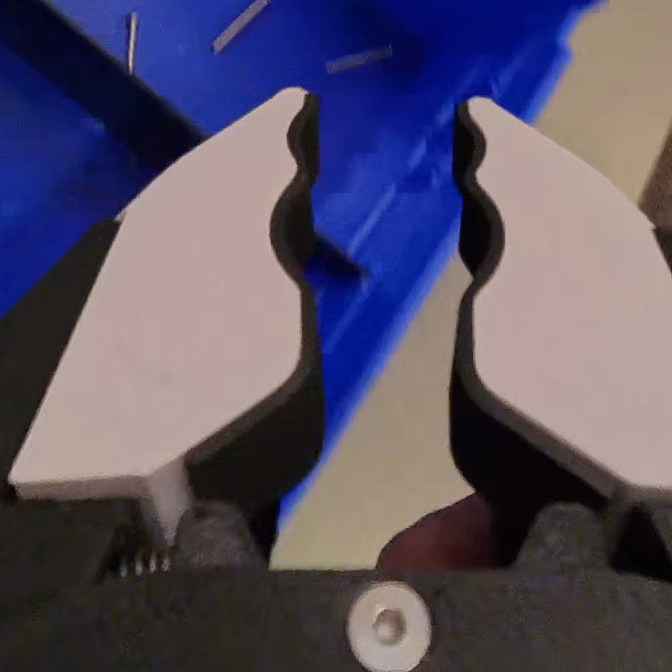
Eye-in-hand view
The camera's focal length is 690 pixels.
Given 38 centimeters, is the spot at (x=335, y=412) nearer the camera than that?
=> yes
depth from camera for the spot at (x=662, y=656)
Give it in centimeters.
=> ~5.5 centimeters
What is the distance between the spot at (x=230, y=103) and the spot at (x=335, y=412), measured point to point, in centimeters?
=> ~14.6 centimeters
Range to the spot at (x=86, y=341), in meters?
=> ~0.082 meters
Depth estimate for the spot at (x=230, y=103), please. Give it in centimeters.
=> ~28.0 centimeters
